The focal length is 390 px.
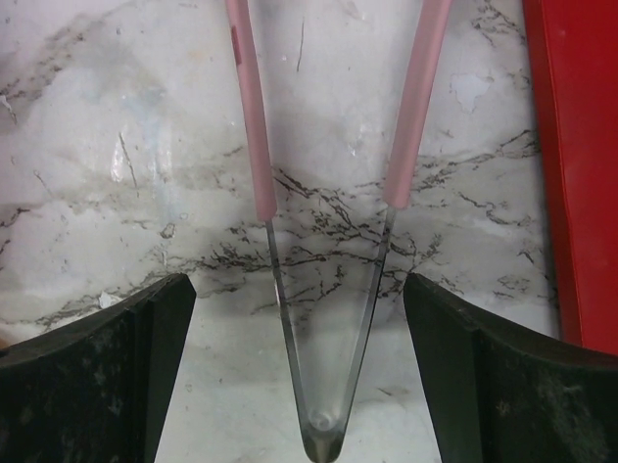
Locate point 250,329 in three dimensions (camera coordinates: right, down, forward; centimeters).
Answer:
(-2.6, 4.4, 17.2)

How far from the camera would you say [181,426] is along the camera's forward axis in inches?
7.19

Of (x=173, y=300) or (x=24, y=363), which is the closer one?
(x=24, y=363)

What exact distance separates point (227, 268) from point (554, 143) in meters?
0.14

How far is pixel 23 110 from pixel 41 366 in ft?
0.44

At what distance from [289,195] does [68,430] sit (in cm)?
10.9

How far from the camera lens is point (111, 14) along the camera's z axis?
148mm

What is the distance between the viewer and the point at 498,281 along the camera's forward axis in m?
0.17

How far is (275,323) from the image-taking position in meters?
0.17

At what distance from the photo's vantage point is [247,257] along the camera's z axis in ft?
0.55

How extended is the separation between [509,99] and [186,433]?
20.7cm

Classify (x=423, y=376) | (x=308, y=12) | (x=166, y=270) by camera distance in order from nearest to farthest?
1. (x=423, y=376)
2. (x=308, y=12)
3. (x=166, y=270)

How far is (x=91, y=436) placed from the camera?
0.269 ft

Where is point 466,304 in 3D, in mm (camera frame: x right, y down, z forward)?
(44, 20, 106)

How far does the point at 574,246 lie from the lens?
0.499ft

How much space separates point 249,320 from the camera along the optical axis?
172 mm

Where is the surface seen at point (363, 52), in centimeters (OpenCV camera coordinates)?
(2.1, -7.0, 15.0)

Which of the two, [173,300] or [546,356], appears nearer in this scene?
[546,356]

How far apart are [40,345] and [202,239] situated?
0.09 meters

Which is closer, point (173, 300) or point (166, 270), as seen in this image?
point (173, 300)

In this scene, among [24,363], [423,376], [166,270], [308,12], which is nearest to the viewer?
[24,363]

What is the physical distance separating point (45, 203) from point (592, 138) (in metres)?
0.23

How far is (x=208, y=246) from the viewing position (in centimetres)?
16.5
